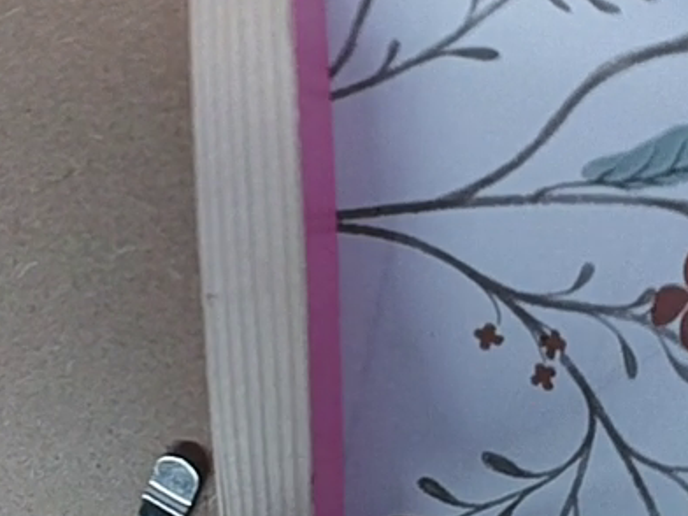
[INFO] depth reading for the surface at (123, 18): 94 mm
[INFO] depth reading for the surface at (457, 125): 87 mm
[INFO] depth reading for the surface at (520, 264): 87 mm
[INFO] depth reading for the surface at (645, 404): 84 mm
